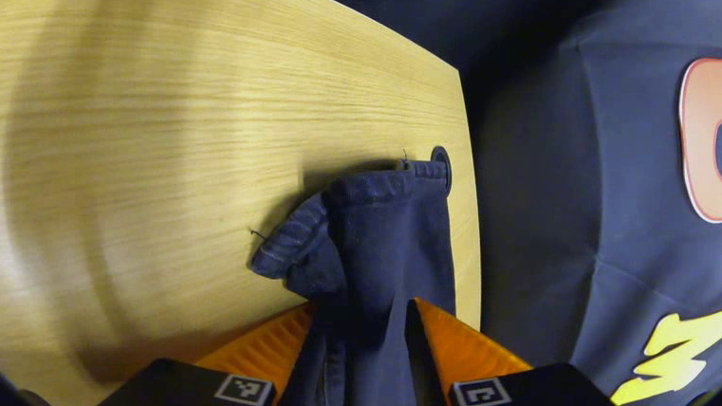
> Estimate depth: the point at (288, 12).
4.8 inches
> Looking at this photo, would you say the point at (390, 347) is nearer to the camera than the point at (247, 322)?
nope
> the depth at the point at (403, 118)?
9.1 inches
> The point at (390, 347) to the point at (288, 12), how far?
7.9 inches
> what depth is the point at (216, 312) at
3.9 inches
